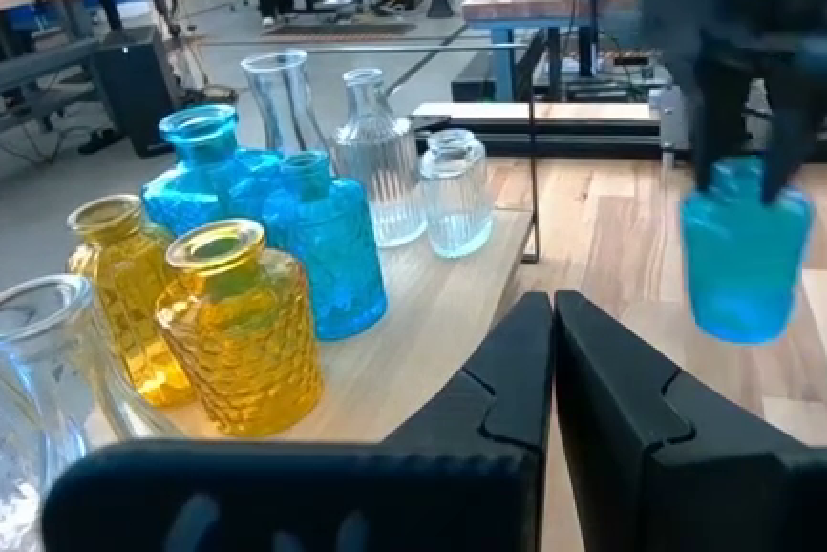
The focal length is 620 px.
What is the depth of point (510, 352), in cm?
7.8
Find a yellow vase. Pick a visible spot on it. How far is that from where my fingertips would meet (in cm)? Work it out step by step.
Where the fingertips would meet: pixel (557, 322), depth ≈ 11.0 cm
Yellow vase: pixel (235, 316), depth ≈ 29.1 cm
Forward = object depth - fingertip depth = 29.1 - 11.0 = 18.1 cm
Right of the fingertips ≈ -13.5 cm
Down from the fingertips ≈ 2.9 cm
Distance = √(forward² + right² + down²) = √(18.1² + (-13.5)² + 2.9²) = 22.8 cm
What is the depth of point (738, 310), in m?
0.34
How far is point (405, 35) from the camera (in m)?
4.50
